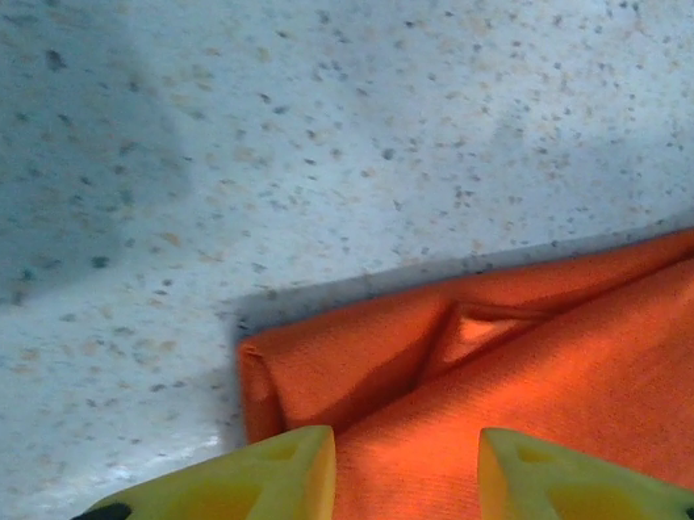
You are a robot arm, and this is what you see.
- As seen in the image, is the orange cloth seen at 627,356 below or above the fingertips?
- above
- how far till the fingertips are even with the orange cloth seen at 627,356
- 90 mm
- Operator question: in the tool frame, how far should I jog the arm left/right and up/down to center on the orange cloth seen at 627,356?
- right: 83 mm / down: 44 mm
